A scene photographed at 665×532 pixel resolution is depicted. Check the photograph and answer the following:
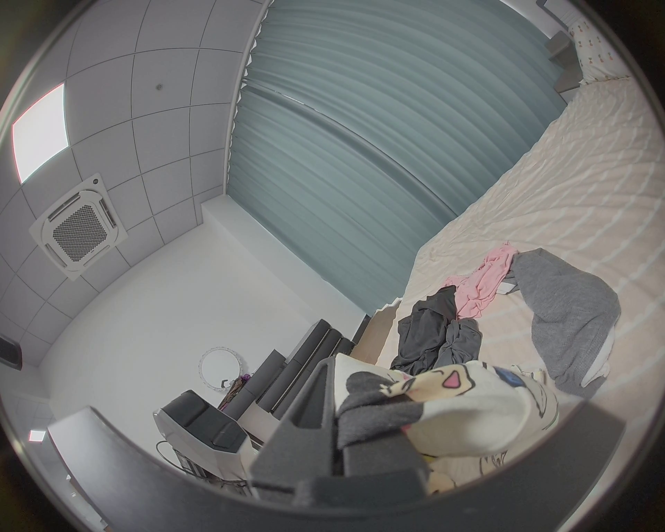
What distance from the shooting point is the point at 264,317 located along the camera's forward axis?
2.189m

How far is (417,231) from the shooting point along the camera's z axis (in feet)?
4.711

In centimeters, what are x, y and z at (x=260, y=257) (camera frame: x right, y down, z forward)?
(-90.7, -11.7, 219.8)

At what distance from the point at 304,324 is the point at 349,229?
4.628 feet

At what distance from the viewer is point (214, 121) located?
57.56 inches

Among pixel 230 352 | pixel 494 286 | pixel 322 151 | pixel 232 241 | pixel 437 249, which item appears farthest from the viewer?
pixel 232 241

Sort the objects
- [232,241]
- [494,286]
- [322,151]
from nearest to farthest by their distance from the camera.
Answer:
[494,286] → [322,151] → [232,241]

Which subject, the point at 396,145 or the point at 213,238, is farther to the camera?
the point at 213,238

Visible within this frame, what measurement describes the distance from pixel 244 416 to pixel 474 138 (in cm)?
291.5

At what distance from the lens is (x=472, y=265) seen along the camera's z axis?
0.553m

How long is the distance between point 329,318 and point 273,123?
2.269 meters

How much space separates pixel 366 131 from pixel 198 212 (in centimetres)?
254.9

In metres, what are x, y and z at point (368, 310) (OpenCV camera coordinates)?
(0.503, 0.599, 2.371)

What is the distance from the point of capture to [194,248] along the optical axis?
2.220 meters

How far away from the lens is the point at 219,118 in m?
1.479

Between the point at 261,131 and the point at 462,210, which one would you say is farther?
the point at 261,131

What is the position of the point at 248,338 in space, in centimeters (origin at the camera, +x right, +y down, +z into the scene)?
(-100.8, 87.4, 196.6)

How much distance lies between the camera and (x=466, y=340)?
35.2 cm

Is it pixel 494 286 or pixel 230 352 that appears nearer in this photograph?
pixel 494 286

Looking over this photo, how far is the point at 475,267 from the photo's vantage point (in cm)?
53.5

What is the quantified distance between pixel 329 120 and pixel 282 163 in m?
0.698

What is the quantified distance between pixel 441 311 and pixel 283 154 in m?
1.925

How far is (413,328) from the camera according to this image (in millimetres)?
461
